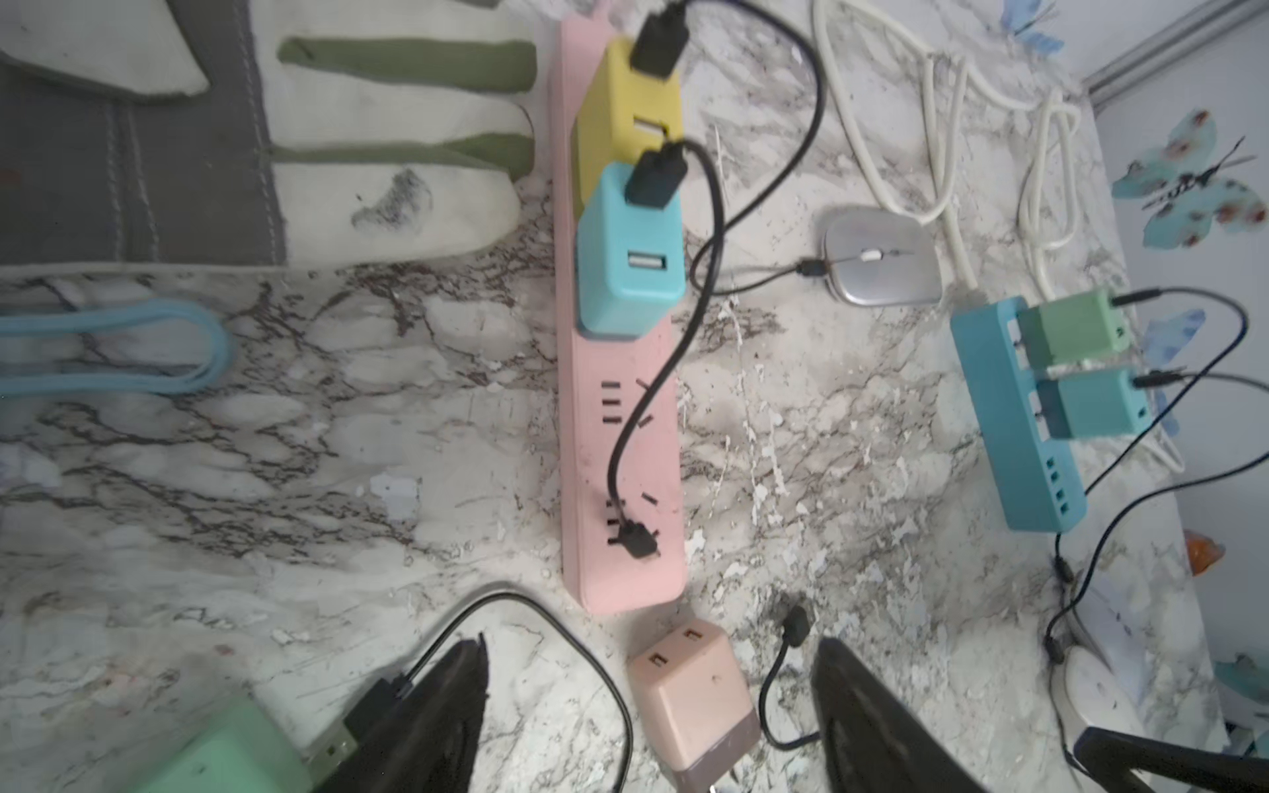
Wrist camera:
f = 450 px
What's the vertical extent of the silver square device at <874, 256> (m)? 0.023 m
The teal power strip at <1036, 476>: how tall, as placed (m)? 0.030 m
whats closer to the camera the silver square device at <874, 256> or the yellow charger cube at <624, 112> the yellow charger cube
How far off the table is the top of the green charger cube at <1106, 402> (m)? 0.075 m
